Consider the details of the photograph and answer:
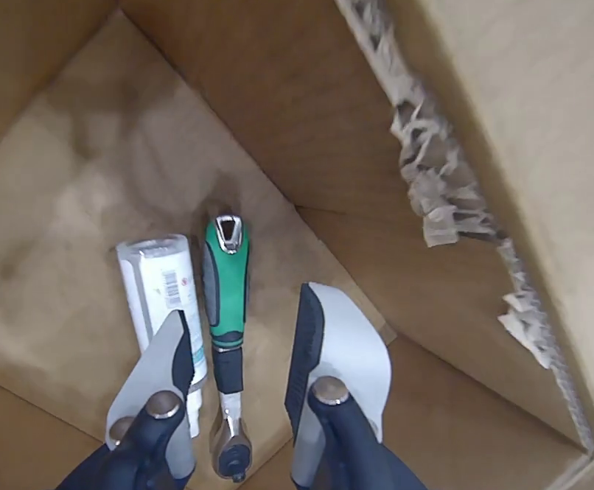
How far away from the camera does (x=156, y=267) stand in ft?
0.602

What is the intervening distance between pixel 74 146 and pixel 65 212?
0.123ft

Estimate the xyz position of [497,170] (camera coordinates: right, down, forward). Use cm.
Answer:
(4.6, -1.7, 8.9)

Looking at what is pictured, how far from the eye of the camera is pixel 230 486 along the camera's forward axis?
27.4 centimetres

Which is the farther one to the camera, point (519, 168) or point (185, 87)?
point (185, 87)

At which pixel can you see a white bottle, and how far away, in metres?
(152, 284), 0.184 metres

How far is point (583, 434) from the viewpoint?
159 mm

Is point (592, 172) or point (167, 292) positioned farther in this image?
point (167, 292)

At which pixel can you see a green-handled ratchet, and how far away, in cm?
(223, 292), 20.3 cm

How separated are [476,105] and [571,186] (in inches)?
1.43

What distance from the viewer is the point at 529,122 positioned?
8.6 centimetres

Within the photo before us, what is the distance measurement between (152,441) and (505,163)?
0.328 feet

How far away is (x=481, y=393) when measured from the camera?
0.223 meters

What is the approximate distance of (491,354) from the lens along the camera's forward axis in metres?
0.171

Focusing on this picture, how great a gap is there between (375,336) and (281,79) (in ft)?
0.291

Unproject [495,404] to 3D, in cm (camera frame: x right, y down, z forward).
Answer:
(12.0, 9.7, 21.4)

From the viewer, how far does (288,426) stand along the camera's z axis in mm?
281

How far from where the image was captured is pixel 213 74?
6.47 inches

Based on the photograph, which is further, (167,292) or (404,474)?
(167,292)
